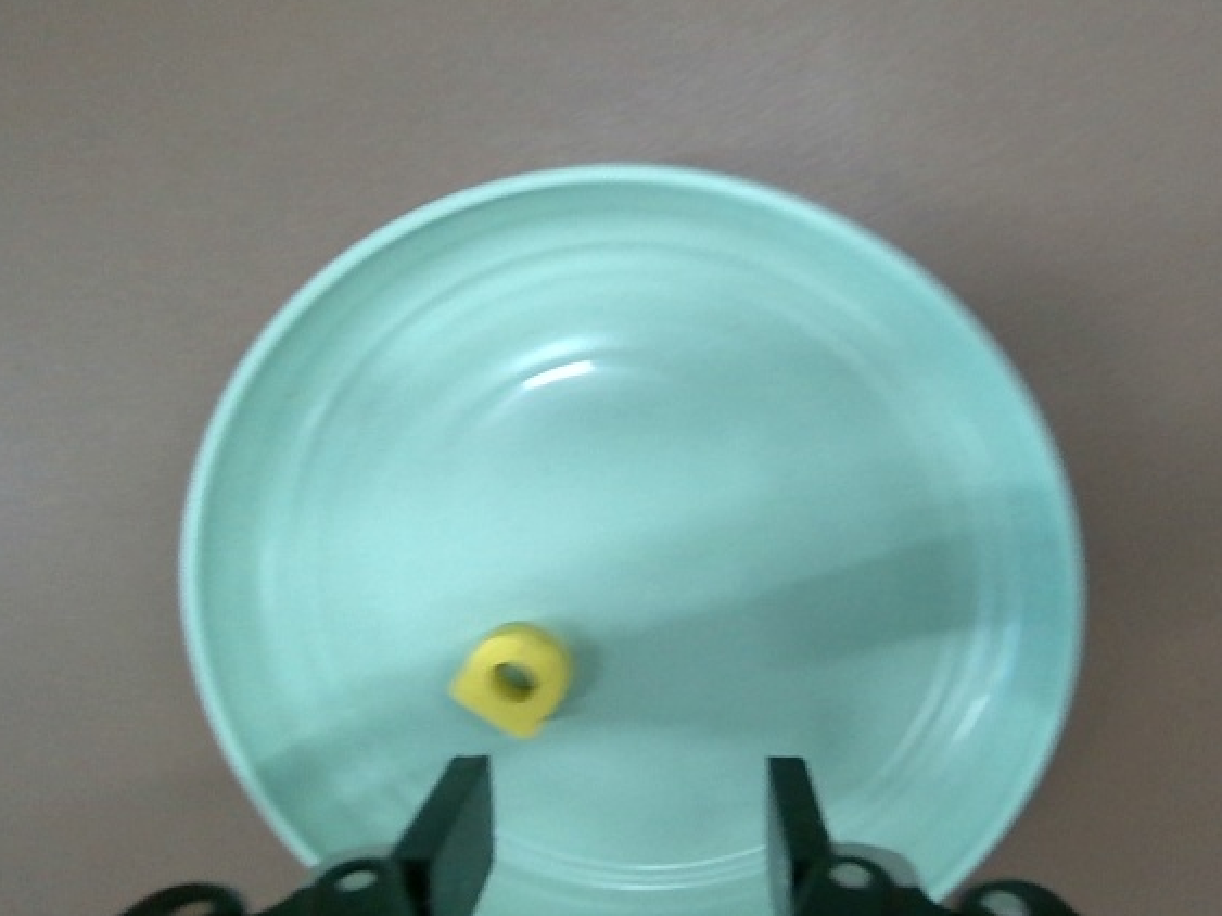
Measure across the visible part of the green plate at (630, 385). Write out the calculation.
True span: about 19.7 cm
Opposite edges: (181, 579), (1082, 579)
Span in pixels = 1082 - 181 = 901 px
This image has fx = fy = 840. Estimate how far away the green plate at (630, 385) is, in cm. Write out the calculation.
Depth = focal length * true span / span in pixels = 840 * 19.7 / 901 = 18.4 cm
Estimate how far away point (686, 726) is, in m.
0.212
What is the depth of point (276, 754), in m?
0.201
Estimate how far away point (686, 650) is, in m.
0.208
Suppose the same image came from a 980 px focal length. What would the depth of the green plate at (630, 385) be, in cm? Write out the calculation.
Depth = focal length * true span / span in pixels = 980 * 19.7 / 901 = 21.4 cm
